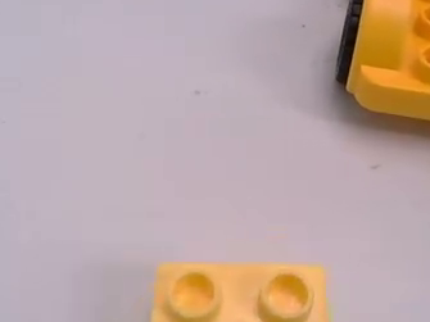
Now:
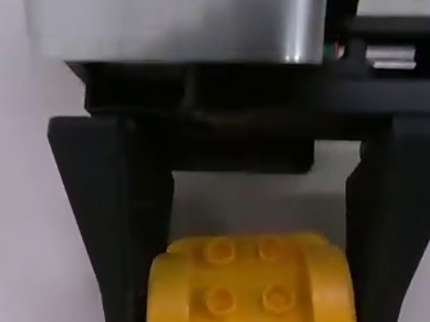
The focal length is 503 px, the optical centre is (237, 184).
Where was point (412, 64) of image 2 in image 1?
out of view
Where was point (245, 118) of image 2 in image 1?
out of view
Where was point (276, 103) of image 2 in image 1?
out of view
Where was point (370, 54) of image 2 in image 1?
out of view
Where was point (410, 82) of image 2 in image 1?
out of view
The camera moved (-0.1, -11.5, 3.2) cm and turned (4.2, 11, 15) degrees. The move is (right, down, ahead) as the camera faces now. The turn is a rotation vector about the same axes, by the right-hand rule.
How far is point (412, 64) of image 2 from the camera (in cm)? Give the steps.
In image 1: out of view, so can't triangulate
Depth by eye ~ 12.7 cm
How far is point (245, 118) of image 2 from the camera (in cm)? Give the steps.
In image 1: out of view, so can't triangulate
Depth by eye ~ 11.8 cm
